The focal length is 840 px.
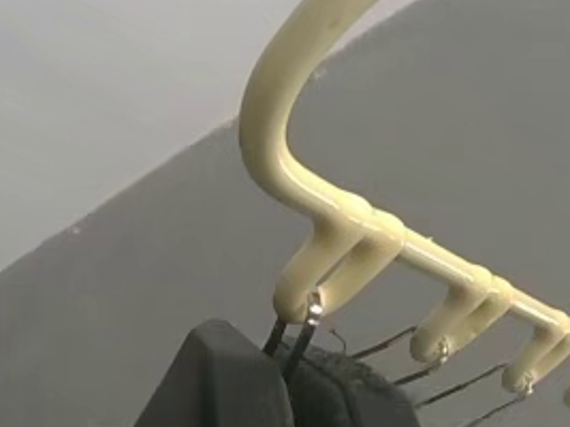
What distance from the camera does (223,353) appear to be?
0.077 metres

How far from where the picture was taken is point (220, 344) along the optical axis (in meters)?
0.078

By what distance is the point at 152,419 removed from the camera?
7.6 cm

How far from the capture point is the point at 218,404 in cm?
7.0
